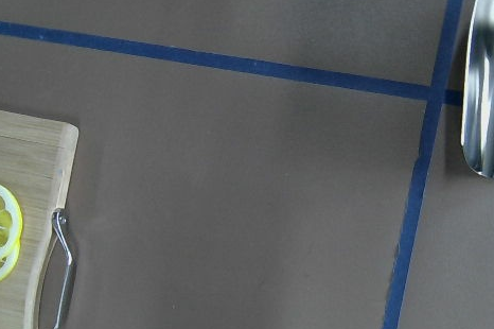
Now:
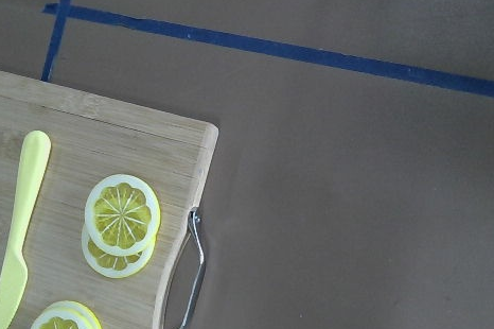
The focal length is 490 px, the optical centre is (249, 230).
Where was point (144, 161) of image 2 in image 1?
[2, 165]
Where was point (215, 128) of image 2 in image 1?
[74, 128]
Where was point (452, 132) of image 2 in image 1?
[297, 120]
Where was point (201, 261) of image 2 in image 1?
[70, 262]
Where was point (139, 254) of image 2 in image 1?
[3, 260]
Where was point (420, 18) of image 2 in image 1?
[261, 14]
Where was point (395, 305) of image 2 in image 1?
[260, 286]
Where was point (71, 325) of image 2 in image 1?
out of view
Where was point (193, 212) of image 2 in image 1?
[57, 213]
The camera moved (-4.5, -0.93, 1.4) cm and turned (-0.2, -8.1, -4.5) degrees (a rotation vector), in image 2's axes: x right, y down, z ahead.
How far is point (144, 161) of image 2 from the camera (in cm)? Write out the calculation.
In image 1: (2, 165)
Lens distortion: small
Corrected for the turn = (2, 165) rotated by (0.2, 8.1, 4.5) degrees = (89, 152)
Parallax in x = 89 - 144 = -55 px
Pixels from centre = 89 - 249 = -160 px
Depth = (focal length * move right - pixels from centre * move ahead) / parallax = (490 * (-4.5) - (-160) * 1.4) / (-55) = (-2205 - (-224)) / (-55) = -1981 / (-55) = 36.0 cm
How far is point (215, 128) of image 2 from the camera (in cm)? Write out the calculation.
In image 1: (74, 128)
Lens distortion: small
Corrected for the turn = (74, 128) rotated by (0.2, 8.1, 4.5) degrees = (157, 120)
Parallax in x = 157 - 215 = -58 px
Pixels from centre = 157 - 249 = -92 px
Depth = (focal length * move right - pixels from centre * move ahead) / parallax = (490 * (-4.5) - (-92) * 1.4) / (-58) = (-2205 - (-128.8)) / (-58) = -2076.2 / (-58) = 35.8 cm
